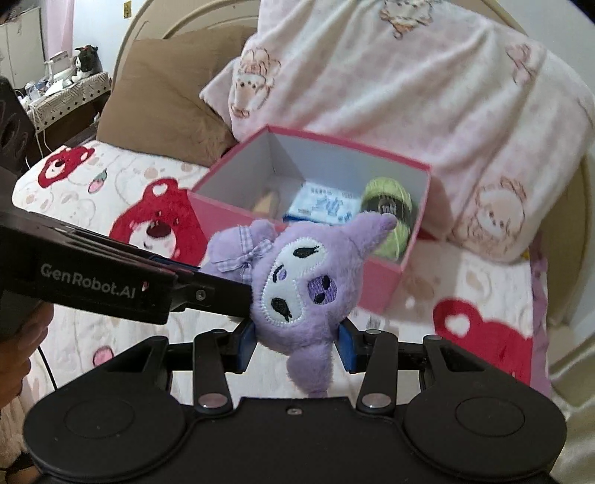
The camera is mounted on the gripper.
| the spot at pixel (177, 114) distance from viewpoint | 52 centimeters. |
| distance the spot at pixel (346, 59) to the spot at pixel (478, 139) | 23 centimeters. |
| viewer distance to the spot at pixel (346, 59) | 35 centimeters. |
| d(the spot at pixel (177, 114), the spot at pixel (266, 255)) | 56 centimeters. |
